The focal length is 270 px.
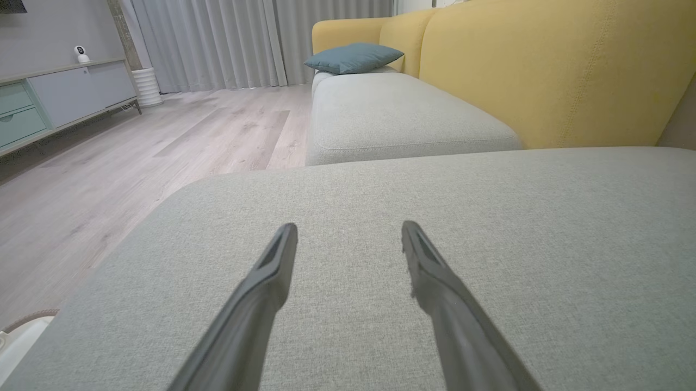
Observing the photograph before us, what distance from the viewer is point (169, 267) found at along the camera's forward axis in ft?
0.908

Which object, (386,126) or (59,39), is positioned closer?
(386,126)

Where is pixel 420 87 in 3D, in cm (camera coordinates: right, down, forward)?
(30.6, -50.6, 111.0)

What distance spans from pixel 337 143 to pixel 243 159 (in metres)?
0.959

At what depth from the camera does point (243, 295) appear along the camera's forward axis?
7.1 centimetres

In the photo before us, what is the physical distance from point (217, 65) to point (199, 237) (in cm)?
378.4

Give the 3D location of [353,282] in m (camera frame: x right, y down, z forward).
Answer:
(0.005, 0.069, 0.241)

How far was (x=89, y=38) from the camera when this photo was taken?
2.234 metres

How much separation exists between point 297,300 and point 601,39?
0.755 m

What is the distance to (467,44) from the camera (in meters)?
0.973

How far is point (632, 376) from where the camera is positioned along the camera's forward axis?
169mm

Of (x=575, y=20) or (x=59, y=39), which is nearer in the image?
(x=575, y=20)

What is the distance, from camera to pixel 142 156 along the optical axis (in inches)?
61.17

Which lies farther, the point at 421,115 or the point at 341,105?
the point at 341,105

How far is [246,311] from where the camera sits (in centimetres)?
6.7

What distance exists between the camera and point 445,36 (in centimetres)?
116.1

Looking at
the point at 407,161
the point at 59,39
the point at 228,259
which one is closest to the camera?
the point at 228,259

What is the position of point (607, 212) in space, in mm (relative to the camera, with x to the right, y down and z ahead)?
(300, 7, 296)

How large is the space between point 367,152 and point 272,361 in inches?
20.37

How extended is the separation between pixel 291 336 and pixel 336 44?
2.843 metres

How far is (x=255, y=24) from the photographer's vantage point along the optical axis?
3.086 meters

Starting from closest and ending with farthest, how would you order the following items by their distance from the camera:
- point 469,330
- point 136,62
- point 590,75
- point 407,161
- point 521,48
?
point 469,330 → point 407,161 → point 590,75 → point 521,48 → point 136,62

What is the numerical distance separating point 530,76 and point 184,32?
3.831m
